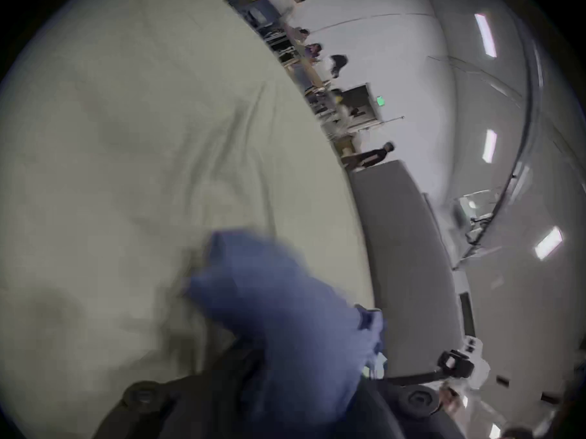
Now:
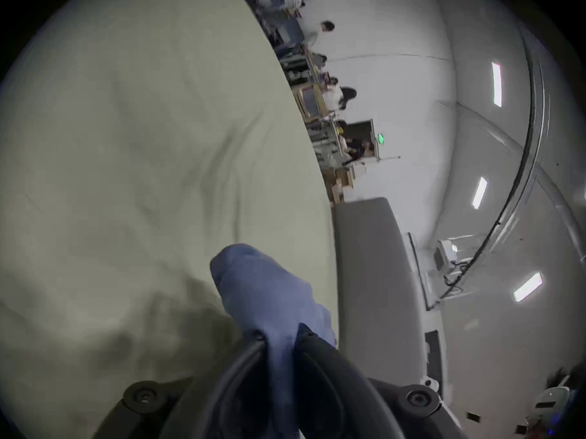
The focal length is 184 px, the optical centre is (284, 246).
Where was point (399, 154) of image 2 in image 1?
[402, 114]
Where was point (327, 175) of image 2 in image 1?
[337, 146]
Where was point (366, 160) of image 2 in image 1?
[369, 125]
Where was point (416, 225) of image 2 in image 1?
[430, 184]
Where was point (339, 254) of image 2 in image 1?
[363, 225]
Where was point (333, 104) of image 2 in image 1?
[326, 74]
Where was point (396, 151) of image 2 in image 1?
[398, 111]
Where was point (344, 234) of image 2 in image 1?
[364, 204]
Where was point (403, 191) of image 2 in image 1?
[412, 151]
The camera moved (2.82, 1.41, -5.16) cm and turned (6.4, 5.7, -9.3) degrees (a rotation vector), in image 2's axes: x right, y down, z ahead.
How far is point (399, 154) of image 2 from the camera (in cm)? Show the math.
In image 1: (402, 114)
Lens distortion: too large to triangulate
Estimated depth ≈ 517.3 cm
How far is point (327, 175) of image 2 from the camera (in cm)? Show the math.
In image 1: (337, 146)
Lens distortion: too large to triangulate
Estimated depth ≈ 561.8 cm
